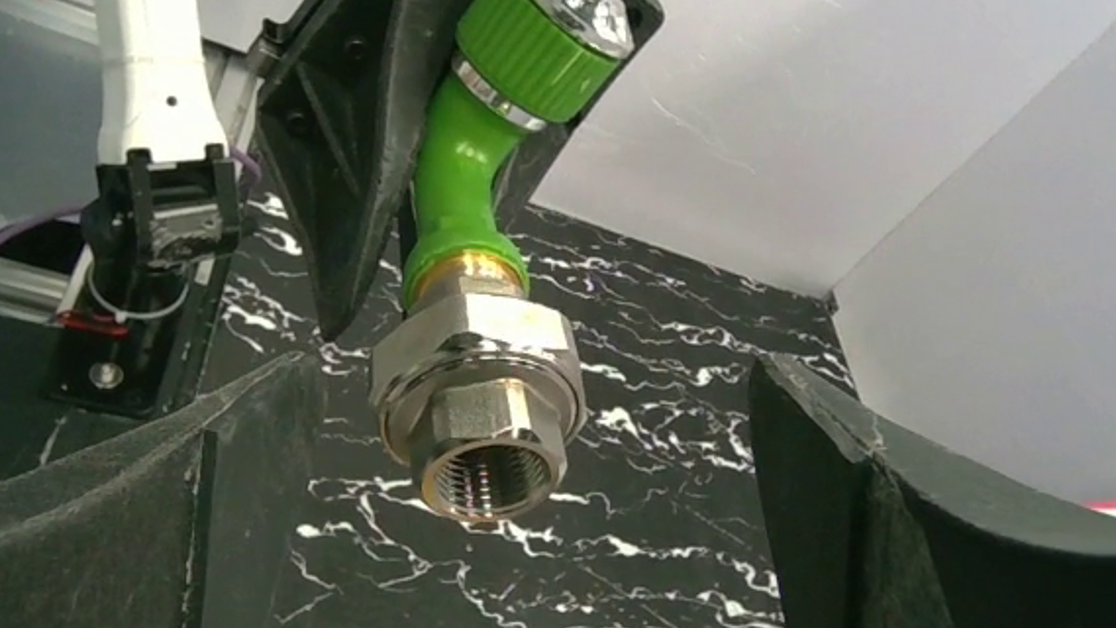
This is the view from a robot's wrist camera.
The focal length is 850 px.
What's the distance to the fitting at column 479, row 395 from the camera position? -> The fitting at column 479, row 395 sits about 0.147 m away.
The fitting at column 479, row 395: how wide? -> Maybe 0.040 m.
